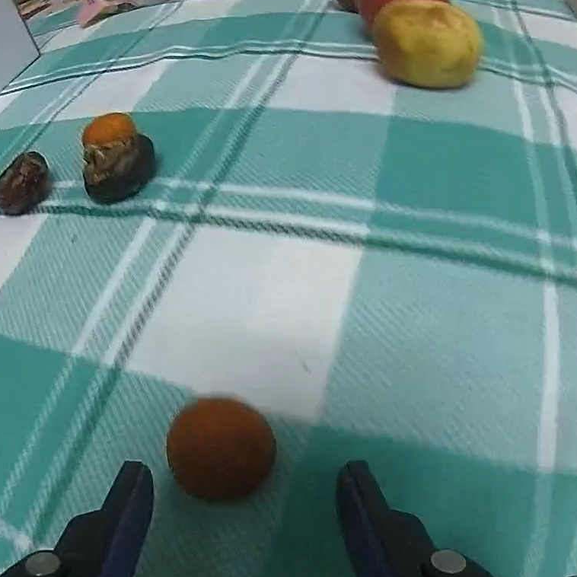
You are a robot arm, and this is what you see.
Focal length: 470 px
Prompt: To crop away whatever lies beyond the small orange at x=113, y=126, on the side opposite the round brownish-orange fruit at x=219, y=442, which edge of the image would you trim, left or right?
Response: Left.

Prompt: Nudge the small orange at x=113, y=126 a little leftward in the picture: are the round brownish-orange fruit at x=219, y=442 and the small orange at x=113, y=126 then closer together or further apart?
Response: Further apart.

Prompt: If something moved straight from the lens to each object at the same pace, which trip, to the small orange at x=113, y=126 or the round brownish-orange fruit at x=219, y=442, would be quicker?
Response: The round brownish-orange fruit.

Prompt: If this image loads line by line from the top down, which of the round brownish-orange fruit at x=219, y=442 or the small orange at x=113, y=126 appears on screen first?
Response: The small orange.

